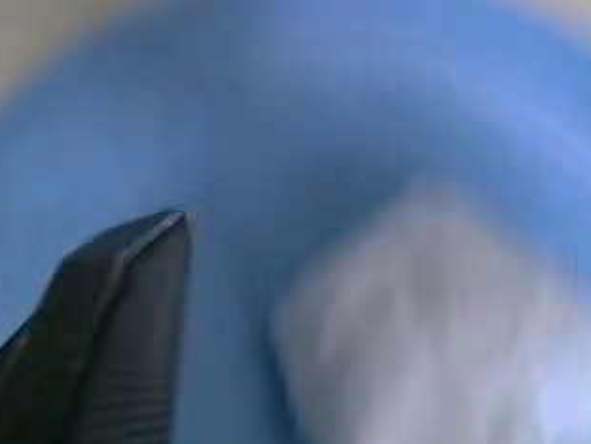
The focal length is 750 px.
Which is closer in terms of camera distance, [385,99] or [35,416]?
[35,416]

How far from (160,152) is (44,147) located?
2.1 centimetres

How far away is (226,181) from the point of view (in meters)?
0.151

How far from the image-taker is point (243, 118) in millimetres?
155

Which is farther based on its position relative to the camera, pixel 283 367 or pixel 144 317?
pixel 283 367

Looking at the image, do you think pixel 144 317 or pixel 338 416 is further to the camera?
pixel 338 416

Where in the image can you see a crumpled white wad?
(459, 420)

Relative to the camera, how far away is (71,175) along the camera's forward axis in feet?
0.451

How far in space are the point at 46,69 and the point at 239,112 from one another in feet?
0.126

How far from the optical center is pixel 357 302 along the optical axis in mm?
133

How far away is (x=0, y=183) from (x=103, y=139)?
0.067 feet

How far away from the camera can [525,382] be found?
0.416ft

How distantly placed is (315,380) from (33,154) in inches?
2.53

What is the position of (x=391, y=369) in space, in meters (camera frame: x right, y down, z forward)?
(0.016, 0.024, 0.124)

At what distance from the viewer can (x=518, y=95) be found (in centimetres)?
17.7

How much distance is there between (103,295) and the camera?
0.071m

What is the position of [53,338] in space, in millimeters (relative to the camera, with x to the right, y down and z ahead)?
(-21, 10, 68)

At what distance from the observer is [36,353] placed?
0.067 meters
